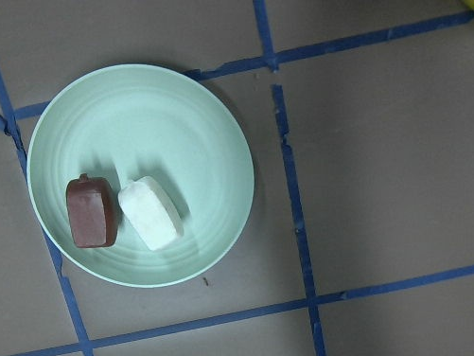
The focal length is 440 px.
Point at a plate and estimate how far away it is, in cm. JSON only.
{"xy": [129, 122], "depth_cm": 39.4}
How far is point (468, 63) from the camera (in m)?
0.39
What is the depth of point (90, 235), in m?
0.38
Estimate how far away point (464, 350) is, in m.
0.47
